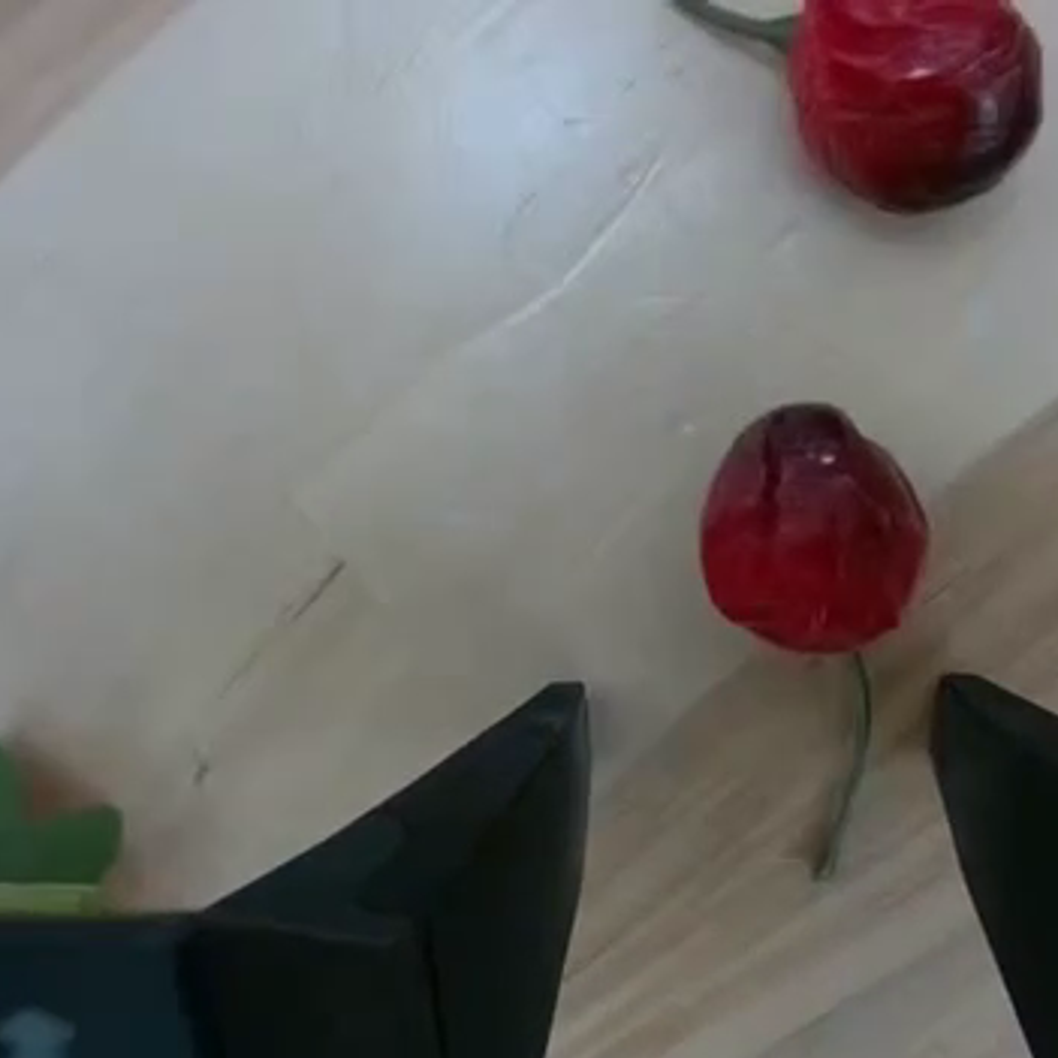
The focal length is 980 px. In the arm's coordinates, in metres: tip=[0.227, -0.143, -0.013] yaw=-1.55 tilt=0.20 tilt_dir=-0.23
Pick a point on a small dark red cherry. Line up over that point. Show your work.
Small dark red cherry: pixel (818, 529)
Where the gripper would land: (757, 716)
Offset right in the picture ≈ 0.002 m
Offset up in the picture ≈ 0.023 m
Picture right, in the arm's axes = (cos(yaw), sin(yaw)) = (cos(-1.55), sin(-1.55)) = (0.021, -1.000)
Picture up, in the arm's axes = (-sin(yaw), cos(yaw)) = (1.000, 0.021)
Move = offset right × picture right + offset up × picture up = 0.002 × (0.021, -1.000) + 0.023 × (1.000, 0.021) = (0.023, -0.002) m
New position = tip + move = (0.227, -0.143) + (0.023, -0.002) = (0.250, -0.145) m
Distance to move = √(0.023² + (-0.002)²) = 0.023 m
Lined up already (within 0.02 m)? 0.023 ≥ 0.02, so no
